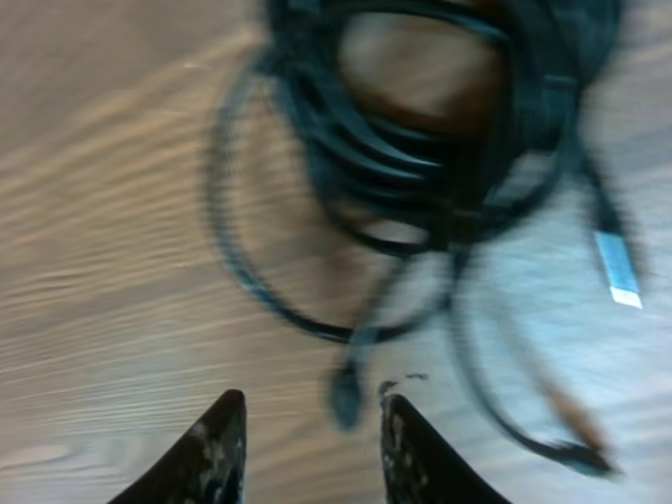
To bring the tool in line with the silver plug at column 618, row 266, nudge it right.
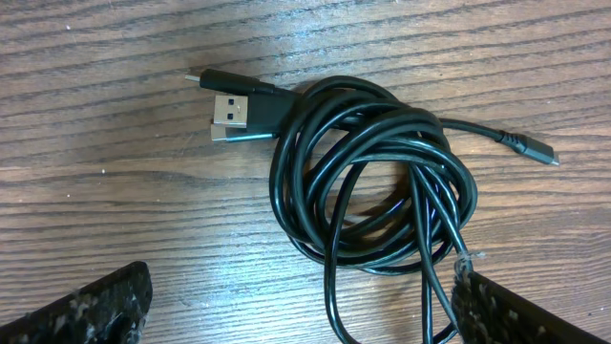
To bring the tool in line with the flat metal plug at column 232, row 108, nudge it left.
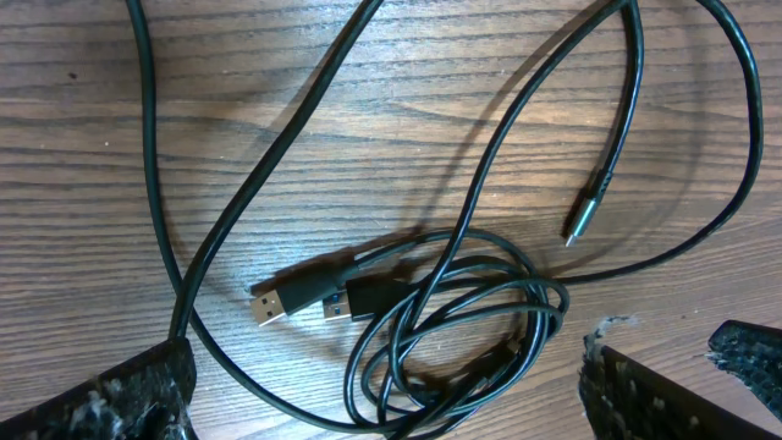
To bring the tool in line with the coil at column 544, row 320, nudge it right.
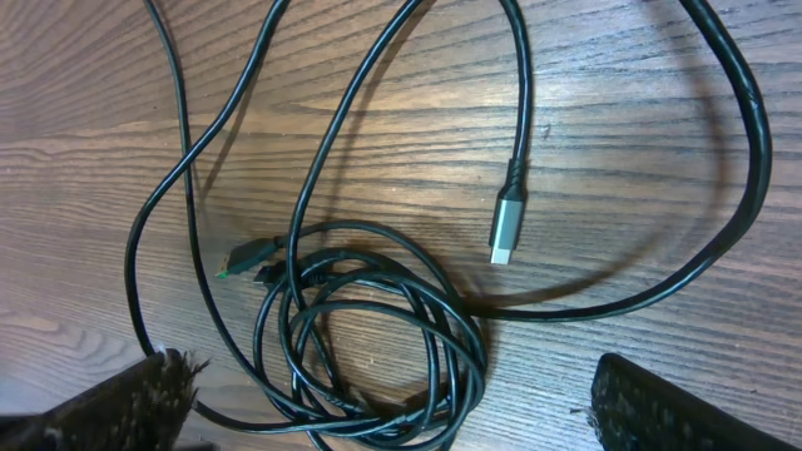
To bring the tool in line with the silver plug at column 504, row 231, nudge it right.
